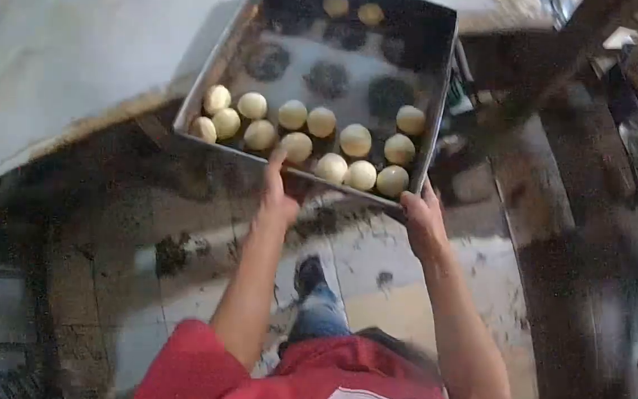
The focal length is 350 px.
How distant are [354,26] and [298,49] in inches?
4.77

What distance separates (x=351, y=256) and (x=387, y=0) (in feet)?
3.48

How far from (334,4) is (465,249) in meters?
1.18

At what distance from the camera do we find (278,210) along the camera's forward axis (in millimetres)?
506

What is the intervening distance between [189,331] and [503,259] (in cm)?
142.5

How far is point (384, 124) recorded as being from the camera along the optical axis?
0.59 m

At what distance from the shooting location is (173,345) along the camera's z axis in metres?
0.31

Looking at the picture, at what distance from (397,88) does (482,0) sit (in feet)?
1.17

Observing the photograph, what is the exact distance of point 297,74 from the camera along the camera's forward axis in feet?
2.07

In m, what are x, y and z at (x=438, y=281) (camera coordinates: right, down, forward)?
(0.159, 0.113, 0.439)

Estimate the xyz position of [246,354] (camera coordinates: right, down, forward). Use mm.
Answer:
(-101, 214, 439)

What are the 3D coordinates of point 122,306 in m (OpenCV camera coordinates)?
(-0.972, 0.543, 1.461)

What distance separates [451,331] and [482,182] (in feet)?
3.96

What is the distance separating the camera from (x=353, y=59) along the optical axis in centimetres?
62.5

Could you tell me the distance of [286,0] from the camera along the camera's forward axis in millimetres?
634

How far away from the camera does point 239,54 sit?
2.157 feet

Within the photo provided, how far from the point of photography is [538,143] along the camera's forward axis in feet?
4.44

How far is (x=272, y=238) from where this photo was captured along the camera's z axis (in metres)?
0.49
